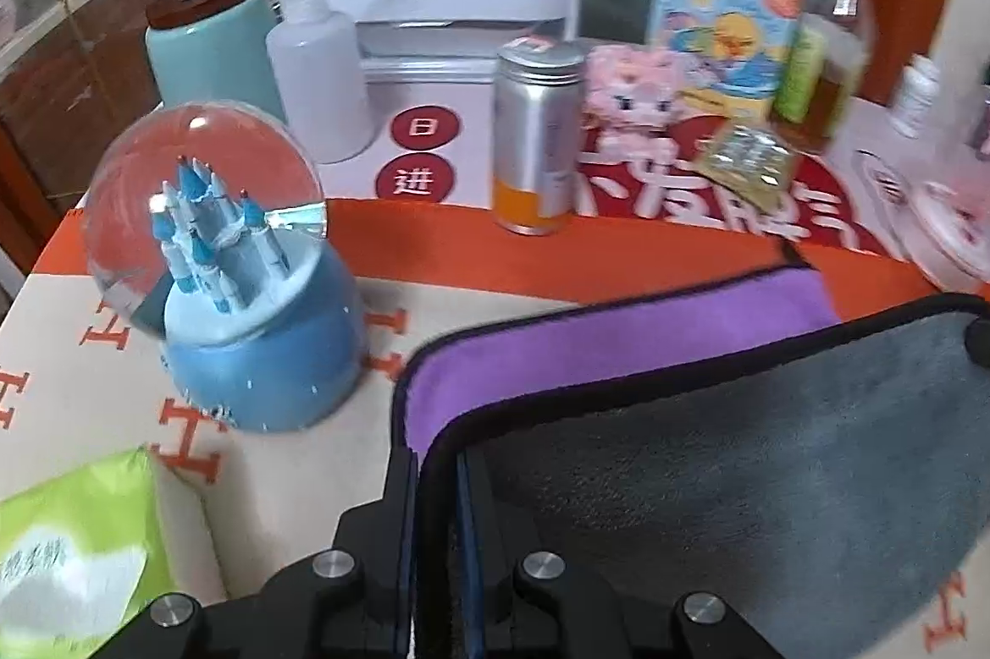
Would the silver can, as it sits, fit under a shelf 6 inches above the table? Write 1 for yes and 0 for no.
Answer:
1
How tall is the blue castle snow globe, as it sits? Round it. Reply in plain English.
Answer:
The blue castle snow globe rises 6 inches from the table.
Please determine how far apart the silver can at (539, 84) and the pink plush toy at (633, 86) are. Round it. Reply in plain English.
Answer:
The direct distance between the silver can at (539, 84) and the pink plush toy at (633, 86) works out to 5 inches.
